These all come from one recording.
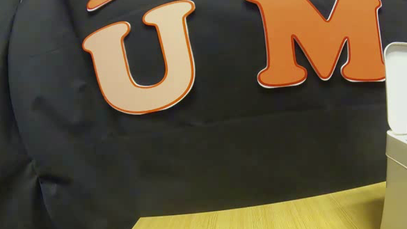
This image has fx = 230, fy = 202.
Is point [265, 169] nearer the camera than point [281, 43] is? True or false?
false
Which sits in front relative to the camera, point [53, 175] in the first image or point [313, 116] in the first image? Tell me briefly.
I'd say point [313, 116] in the first image.
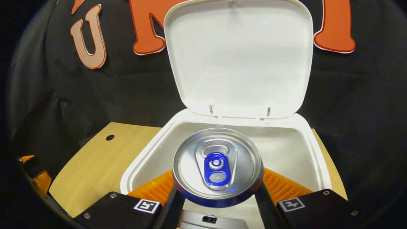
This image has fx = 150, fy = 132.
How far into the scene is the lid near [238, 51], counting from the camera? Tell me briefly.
Approximately 15.4 centimetres.
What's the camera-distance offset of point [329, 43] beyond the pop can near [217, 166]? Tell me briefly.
Roughly 13.5 centimetres farther from the camera.
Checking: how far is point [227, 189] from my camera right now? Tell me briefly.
Around 7.2 centimetres.
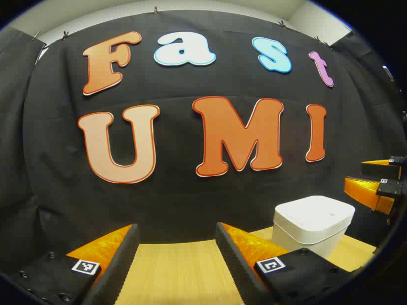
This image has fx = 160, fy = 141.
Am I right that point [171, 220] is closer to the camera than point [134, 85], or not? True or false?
false
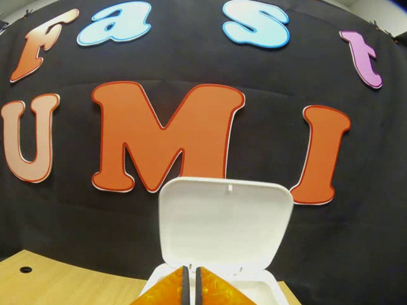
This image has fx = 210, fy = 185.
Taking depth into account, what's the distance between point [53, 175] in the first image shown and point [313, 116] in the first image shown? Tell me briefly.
Approximately 81.1 centimetres.
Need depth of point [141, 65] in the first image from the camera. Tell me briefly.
Depth: 54.9 centimetres.
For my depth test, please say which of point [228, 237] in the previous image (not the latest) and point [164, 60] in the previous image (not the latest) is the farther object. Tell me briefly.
Point [164, 60] in the previous image (not the latest), by depth.
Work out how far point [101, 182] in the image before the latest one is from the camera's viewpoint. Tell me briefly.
It's about 52.7 centimetres away.
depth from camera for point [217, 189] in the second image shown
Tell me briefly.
I'd say 7.2 centimetres.
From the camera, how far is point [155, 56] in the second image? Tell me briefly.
36.1 centimetres, roughly.
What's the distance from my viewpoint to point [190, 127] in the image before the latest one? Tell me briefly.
52.8 centimetres.
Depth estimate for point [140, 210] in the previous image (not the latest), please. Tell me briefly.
The depth is 55.7 centimetres.
